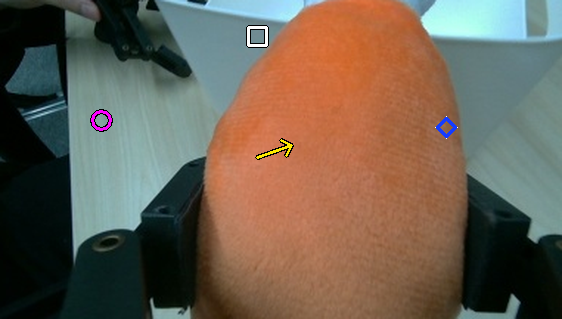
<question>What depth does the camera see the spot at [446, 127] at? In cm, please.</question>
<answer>7.2</answer>
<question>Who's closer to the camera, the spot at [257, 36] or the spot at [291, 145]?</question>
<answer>spot at [291, 145]</answer>
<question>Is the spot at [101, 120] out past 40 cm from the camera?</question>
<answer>nope</answer>
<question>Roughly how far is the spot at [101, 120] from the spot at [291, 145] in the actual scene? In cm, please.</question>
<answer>33.7</answer>
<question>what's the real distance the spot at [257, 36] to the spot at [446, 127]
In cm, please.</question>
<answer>13.6</answer>
